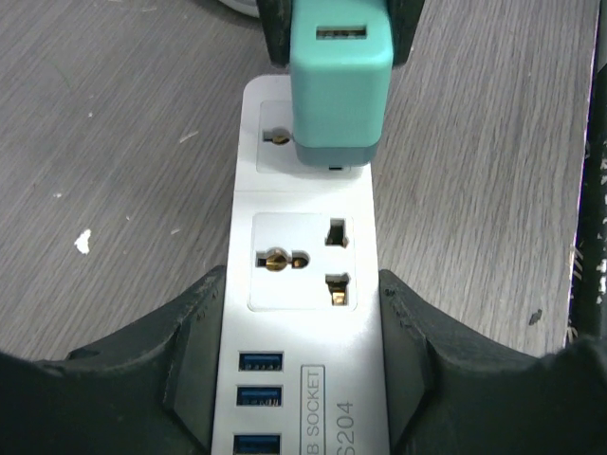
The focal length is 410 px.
1. If this photo were flipped upside down, would the teal USB plug appear below the white power strip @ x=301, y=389?
yes
2. With y growing downward, would a filter keeping objects whose y is greater than the y of the teal USB plug keep the white power strip?
yes
